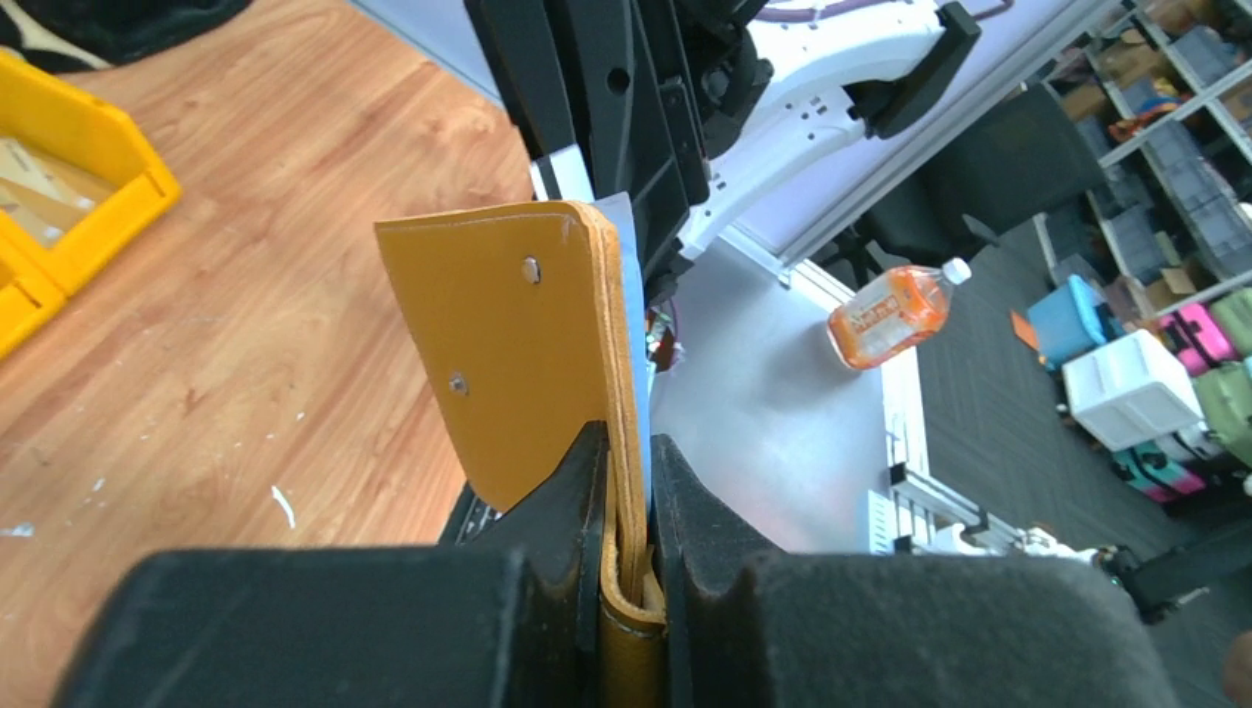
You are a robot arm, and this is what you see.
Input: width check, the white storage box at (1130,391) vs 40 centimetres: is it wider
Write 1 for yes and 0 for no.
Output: 1
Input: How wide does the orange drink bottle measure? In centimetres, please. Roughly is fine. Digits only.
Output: 10
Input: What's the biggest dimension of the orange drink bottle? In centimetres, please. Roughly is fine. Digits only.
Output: 20
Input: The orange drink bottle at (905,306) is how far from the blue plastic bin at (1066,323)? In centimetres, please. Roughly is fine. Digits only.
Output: 352
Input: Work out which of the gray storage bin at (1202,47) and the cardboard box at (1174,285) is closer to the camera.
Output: cardboard box
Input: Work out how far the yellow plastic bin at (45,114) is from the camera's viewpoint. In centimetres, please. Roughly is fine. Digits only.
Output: 44
